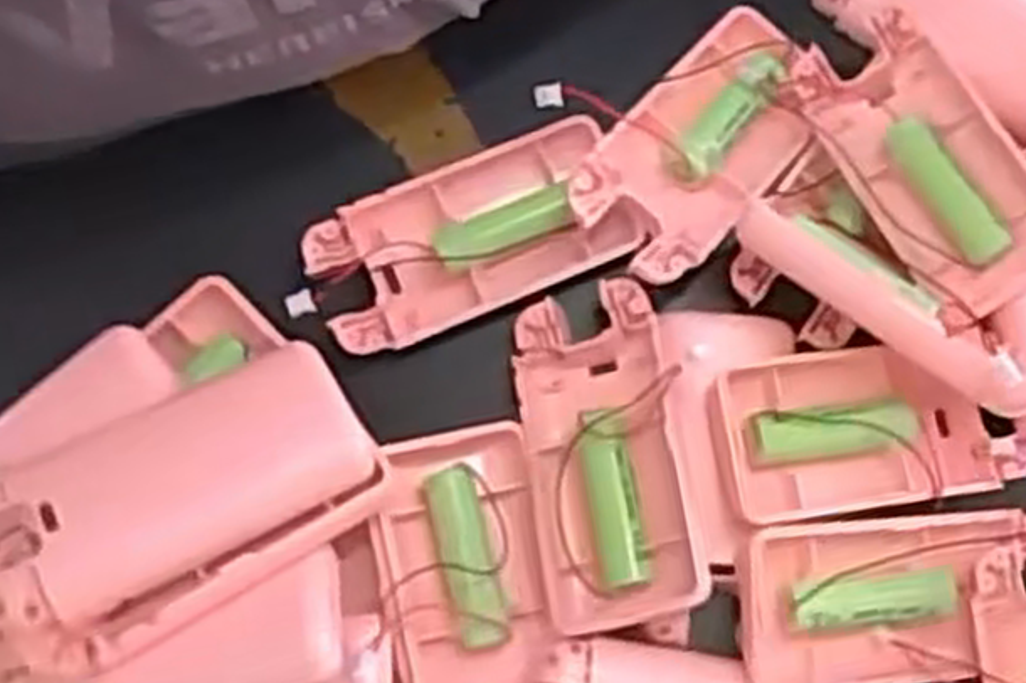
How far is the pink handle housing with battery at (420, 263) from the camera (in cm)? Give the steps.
Edge pixels: (331, 334), (635, 208)
Actual size ≈ 9.9 cm
Apparent size = √((635 - 331)² + (334 - 208)²) = 329 px
Focal length ≈ 1340 px
Distance from the camera = focal length × actual size / apparent size = 1340 × 9.9 / 329 = 40.3 cm
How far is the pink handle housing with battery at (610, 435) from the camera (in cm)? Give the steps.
Edge pixels: (603, 281), (665, 618)
Actual size ≈ 9.6 cm
Apparent size = √((665 - 603)² + (618 - 281)²) = 343 px
Distance from the camera = focal length × actual size / apparent size = 1340 × 9.6 / 343 = 37.5 cm
